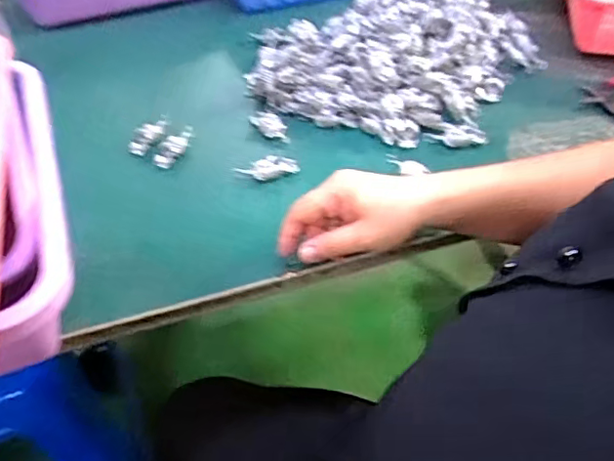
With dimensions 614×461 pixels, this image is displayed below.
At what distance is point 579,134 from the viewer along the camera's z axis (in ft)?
1.923

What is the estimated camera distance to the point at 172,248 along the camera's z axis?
48.9 cm

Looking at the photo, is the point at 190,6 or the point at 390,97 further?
the point at 190,6

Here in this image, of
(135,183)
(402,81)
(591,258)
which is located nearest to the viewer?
(591,258)

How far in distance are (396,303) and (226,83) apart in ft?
2.323

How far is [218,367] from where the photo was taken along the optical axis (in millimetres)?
1195

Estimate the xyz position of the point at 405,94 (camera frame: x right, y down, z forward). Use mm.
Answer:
(101, -140, 593)

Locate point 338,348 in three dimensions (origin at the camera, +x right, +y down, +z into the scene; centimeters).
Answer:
(6.8, 25.5, 124.8)

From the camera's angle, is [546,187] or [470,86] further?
[470,86]

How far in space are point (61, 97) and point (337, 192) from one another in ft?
1.272

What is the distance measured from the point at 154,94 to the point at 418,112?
31.2 cm

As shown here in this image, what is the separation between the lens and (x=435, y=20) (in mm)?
632

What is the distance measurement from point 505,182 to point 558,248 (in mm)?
171

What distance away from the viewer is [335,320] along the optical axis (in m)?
1.220

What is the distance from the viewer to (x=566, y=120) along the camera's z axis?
1.972ft

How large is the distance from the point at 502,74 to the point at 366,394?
0.849m

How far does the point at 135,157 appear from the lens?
0.561 meters

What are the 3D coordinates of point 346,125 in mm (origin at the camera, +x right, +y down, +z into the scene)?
(40, -108, 594)

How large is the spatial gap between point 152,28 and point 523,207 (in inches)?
20.63

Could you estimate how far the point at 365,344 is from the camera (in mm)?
1256

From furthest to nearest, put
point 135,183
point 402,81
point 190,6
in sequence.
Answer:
1. point 190,6
2. point 402,81
3. point 135,183

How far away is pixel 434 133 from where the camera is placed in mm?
578
